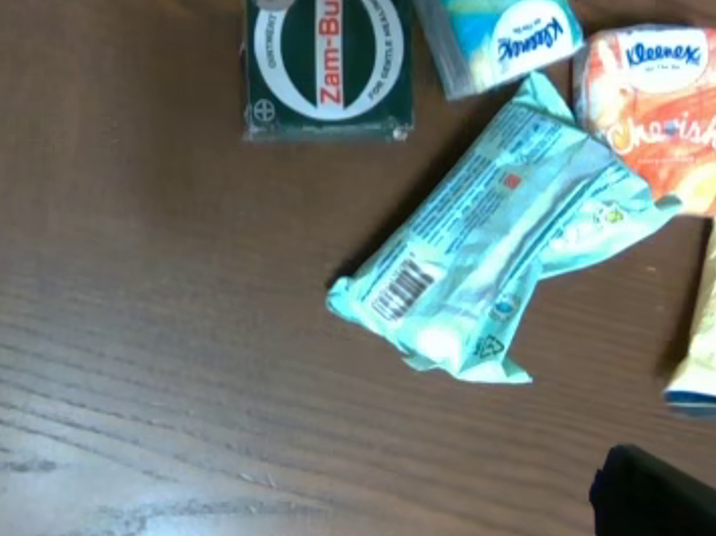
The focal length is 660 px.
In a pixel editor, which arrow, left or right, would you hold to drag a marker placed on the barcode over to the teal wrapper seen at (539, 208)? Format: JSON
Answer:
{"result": "right"}
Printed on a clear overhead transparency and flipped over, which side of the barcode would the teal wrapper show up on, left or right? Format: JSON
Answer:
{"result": "left"}
